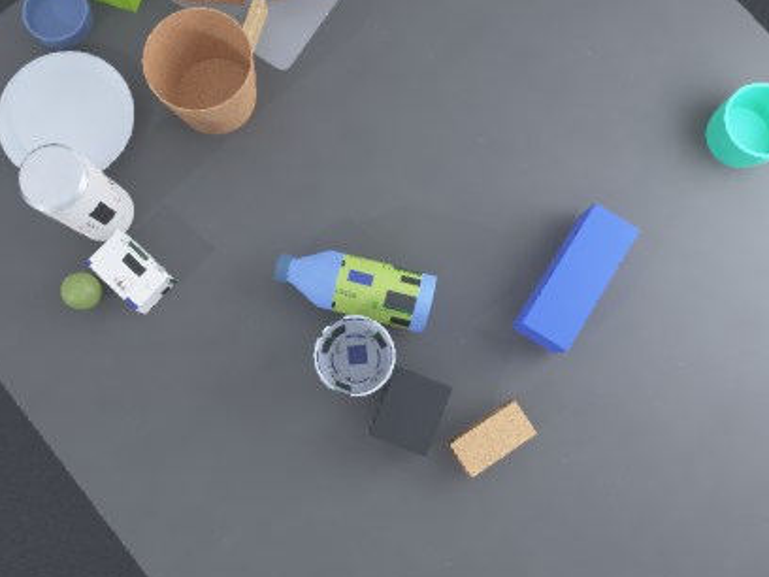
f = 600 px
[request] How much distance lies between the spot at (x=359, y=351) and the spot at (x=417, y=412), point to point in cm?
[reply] 9
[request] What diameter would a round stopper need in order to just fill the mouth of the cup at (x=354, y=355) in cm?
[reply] 7
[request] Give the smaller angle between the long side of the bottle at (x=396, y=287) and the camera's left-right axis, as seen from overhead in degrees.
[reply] 14
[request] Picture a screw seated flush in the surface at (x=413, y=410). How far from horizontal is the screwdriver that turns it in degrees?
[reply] 90
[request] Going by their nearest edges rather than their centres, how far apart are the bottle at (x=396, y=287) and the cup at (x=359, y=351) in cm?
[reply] 1
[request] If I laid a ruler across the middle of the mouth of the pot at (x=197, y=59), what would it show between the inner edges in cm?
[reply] 11
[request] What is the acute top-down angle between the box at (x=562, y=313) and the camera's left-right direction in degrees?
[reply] 58
